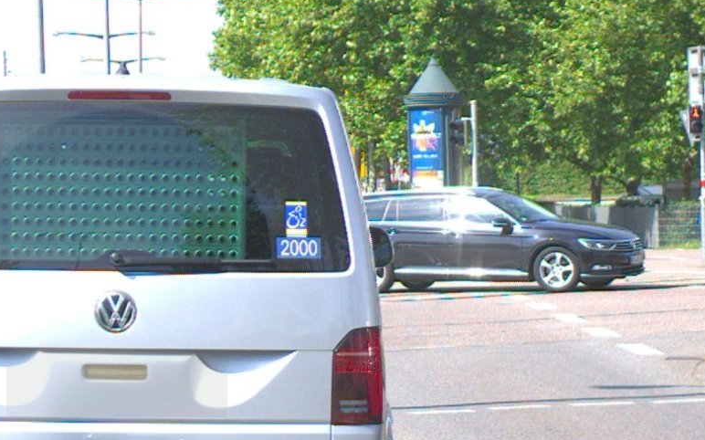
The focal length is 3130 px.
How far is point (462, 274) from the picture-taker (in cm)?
4410

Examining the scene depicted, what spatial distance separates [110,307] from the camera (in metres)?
10.2

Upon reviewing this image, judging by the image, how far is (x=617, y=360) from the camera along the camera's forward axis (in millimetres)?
28203

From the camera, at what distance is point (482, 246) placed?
4398 cm

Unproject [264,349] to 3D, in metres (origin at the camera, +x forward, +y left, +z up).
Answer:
(9.89, 0.28, -0.40)

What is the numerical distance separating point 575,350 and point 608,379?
3703 millimetres

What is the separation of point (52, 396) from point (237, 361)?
2.47 ft

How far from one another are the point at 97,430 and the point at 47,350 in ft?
0.98

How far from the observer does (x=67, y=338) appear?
9867mm

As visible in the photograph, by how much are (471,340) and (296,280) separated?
21.8m

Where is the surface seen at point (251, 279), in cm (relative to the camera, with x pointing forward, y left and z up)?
(977, 31, -19)

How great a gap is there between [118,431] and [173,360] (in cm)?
28

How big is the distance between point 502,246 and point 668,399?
19941mm

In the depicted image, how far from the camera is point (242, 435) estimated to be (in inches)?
390

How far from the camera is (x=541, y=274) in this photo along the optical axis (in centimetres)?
4345

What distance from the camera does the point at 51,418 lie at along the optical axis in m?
9.80

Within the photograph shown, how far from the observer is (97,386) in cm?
983

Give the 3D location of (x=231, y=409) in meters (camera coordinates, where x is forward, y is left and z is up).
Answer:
(9.87, 0.38, -0.60)
